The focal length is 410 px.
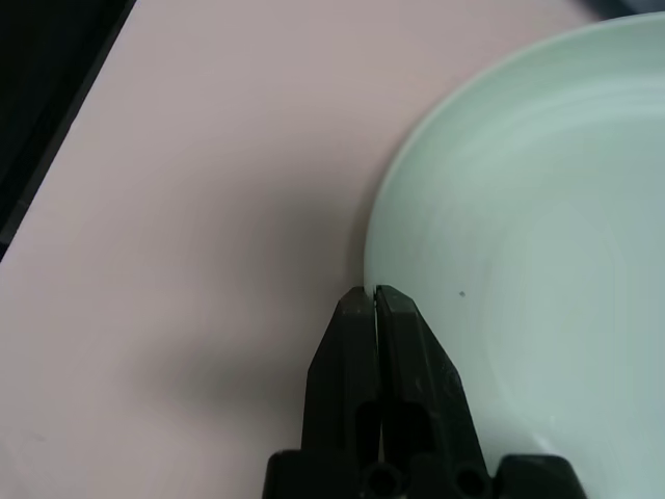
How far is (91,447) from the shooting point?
0.128m

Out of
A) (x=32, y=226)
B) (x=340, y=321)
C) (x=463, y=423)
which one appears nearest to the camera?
(x=463, y=423)

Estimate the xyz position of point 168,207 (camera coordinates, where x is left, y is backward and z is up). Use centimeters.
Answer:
(5.9, -14.4, 1.6)

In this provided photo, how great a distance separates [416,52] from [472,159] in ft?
0.179

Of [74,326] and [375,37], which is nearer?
[74,326]

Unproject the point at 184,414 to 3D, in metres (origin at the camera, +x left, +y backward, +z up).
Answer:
(0.048, -0.130, -0.052)

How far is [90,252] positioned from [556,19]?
19.6 centimetres

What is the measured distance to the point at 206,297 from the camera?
137 millimetres

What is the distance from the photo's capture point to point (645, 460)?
0.118 m

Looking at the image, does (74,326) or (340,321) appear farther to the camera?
(74,326)

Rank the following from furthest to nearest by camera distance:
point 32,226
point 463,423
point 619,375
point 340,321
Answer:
point 32,226 > point 619,375 > point 340,321 > point 463,423

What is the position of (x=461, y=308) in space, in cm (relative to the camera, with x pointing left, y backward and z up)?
(-3.9, -12.4, -1.7)

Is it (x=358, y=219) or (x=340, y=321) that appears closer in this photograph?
(x=340, y=321)

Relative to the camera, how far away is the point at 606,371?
121mm

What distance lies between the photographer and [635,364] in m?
0.122

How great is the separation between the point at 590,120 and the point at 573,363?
0.079 metres

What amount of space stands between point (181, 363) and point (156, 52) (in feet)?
0.389

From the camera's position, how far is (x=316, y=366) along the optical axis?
3.33 inches

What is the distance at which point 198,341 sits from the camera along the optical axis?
0.134 meters

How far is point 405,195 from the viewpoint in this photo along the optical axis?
0.423ft

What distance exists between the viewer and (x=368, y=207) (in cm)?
14.2

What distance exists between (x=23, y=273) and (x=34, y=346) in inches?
1.02
